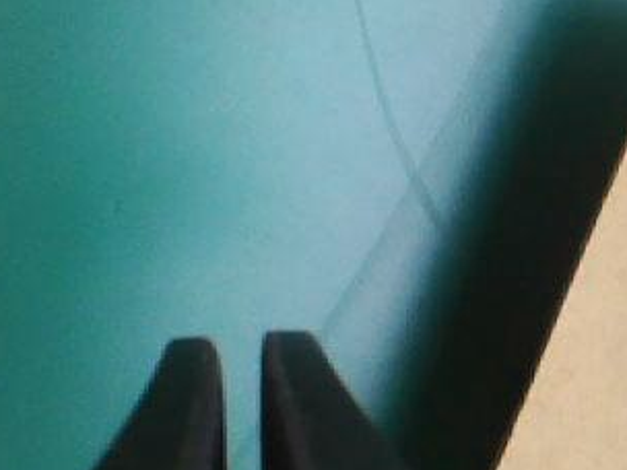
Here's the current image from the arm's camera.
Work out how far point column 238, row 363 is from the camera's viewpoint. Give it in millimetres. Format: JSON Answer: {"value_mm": 264}
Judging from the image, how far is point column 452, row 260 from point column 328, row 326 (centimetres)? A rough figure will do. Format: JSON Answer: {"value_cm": 4}
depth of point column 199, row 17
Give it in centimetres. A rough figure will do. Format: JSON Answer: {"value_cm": 25}
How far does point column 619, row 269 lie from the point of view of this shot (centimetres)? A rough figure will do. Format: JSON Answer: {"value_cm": 25}
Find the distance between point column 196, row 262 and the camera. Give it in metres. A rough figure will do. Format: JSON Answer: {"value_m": 0.26}
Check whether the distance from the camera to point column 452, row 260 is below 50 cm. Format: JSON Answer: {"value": true}
